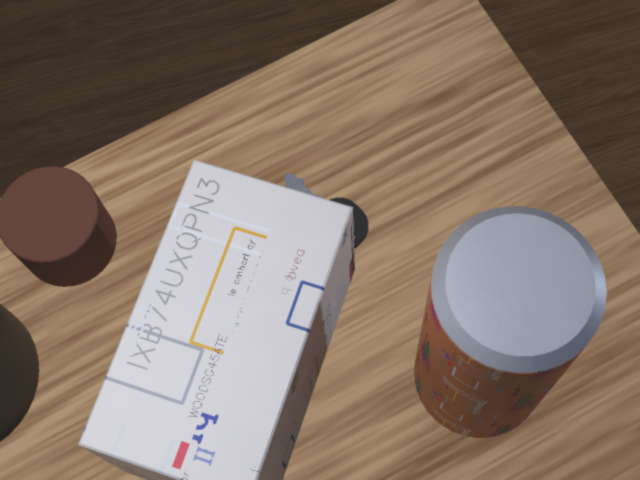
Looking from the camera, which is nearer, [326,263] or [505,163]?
[326,263]

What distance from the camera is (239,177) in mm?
398

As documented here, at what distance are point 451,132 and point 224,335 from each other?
6.47 inches

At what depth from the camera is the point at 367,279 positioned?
464 mm

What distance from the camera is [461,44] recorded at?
0.500 m

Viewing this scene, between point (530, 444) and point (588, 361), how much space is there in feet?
0.142

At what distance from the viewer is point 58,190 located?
1.458 feet

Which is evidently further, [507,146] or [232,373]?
[507,146]

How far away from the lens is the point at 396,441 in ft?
1.445

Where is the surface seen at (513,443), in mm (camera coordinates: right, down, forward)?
(79, 84, 438)

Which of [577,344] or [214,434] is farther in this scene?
[214,434]

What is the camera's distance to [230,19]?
1.801 meters

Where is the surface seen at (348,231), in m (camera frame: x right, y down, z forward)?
(0.011, -0.003, 0.402)

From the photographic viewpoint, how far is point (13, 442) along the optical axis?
0.447 meters

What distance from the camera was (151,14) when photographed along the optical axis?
1.811 m

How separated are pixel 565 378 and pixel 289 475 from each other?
122 mm

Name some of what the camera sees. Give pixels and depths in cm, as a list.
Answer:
- can (505, 318): 31.8 cm

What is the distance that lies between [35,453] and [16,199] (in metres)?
0.106
